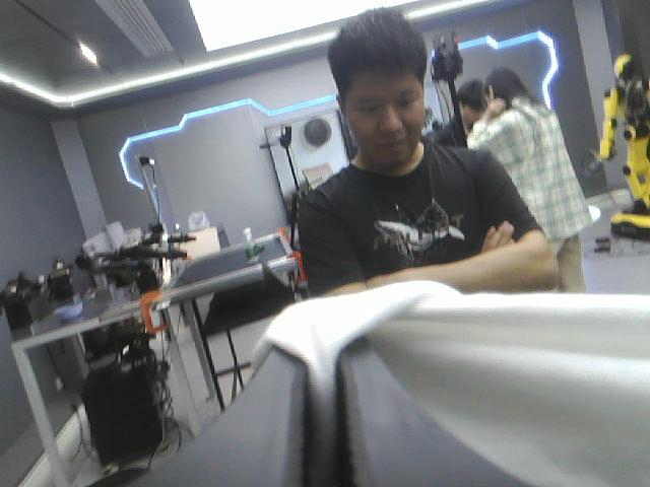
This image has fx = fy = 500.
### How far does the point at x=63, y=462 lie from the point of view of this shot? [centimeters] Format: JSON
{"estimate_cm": 238.4}

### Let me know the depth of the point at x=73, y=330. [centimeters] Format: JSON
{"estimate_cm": 237.3}

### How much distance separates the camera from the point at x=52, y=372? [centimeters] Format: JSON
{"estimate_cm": 295.6}

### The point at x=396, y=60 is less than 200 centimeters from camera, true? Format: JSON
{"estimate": true}

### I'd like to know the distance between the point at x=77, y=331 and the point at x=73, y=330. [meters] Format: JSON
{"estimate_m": 0.018}

